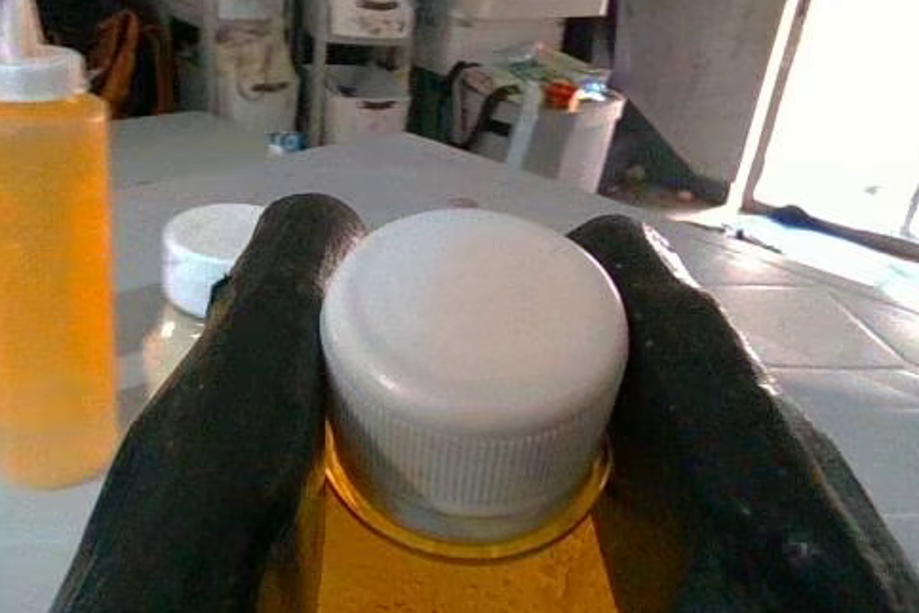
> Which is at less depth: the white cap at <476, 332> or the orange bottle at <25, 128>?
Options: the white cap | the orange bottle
the white cap
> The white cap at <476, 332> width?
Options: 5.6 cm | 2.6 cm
2.6 cm
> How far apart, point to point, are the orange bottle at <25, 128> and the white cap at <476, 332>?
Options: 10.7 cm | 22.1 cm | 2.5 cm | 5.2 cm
22.1 cm
